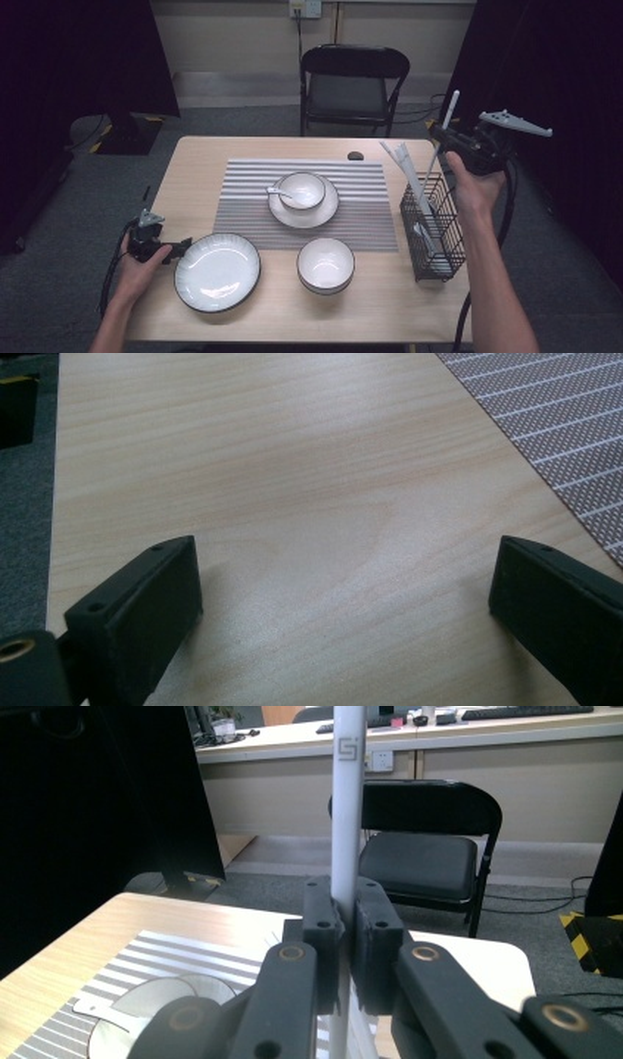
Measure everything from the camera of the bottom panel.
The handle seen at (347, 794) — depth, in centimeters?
8.1 centimeters, roughly.
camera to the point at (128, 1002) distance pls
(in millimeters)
Maybe 377 millimeters.
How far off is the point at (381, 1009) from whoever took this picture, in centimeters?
Maybe 8.3 centimeters.
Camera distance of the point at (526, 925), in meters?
Somewhere near 1.299 meters.
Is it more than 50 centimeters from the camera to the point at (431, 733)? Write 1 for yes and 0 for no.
1
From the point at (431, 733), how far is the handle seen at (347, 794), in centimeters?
Straight line: 138.1 centimeters.
